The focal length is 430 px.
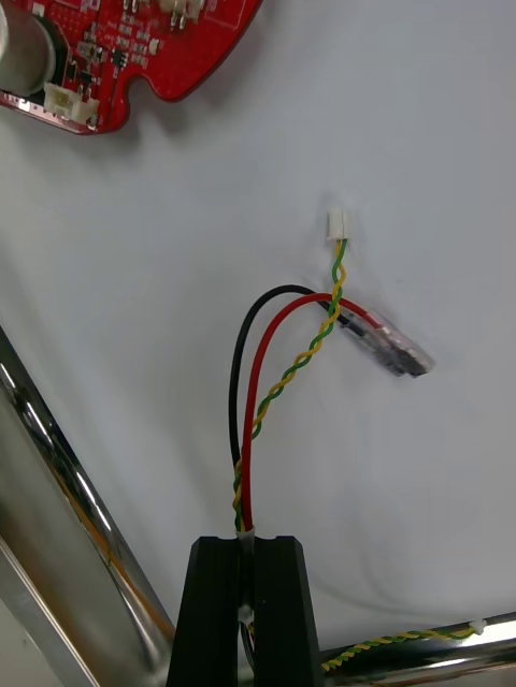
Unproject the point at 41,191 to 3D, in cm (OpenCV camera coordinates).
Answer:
(-5.4, -4.0, 11.0)

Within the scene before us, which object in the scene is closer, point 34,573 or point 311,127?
point 311,127

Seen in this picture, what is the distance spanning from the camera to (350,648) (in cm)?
16.4

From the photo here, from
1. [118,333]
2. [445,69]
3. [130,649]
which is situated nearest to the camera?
[445,69]

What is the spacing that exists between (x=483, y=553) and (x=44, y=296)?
6.55 inches

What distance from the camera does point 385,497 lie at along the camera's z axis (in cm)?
13.9

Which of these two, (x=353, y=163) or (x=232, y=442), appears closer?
(x=353, y=163)

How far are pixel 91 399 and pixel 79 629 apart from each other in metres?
0.073

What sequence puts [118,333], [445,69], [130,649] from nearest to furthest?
[445,69] < [118,333] < [130,649]

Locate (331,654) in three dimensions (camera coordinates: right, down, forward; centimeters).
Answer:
(3.3, 12.3, 16.5)

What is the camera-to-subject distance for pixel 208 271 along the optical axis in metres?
0.116

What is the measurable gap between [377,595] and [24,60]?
190mm

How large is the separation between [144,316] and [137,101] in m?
0.054

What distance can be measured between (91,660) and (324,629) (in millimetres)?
84

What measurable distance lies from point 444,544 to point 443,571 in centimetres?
1.3

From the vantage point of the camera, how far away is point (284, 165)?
0.106 m

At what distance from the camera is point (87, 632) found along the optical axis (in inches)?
5.30

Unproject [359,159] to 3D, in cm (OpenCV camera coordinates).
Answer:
(2.7, -4.6, 10.5)

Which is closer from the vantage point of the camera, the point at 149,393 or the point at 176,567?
the point at 149,393

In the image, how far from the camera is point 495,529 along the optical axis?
5.61 inches

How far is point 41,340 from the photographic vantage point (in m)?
0.124

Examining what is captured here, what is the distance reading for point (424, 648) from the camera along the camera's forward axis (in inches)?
6.29

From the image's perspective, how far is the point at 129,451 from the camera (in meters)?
0.136
